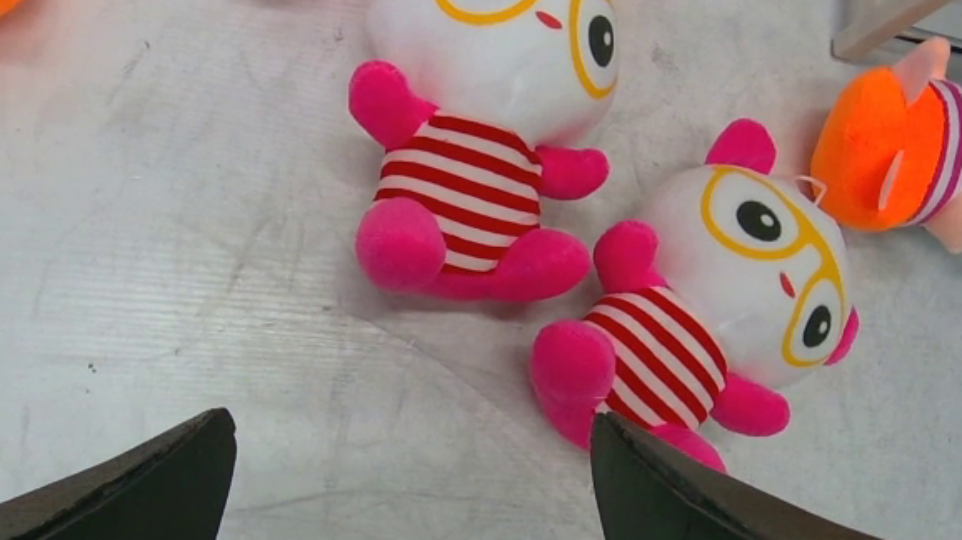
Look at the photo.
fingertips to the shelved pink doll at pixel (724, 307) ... 20.8 centimetres.
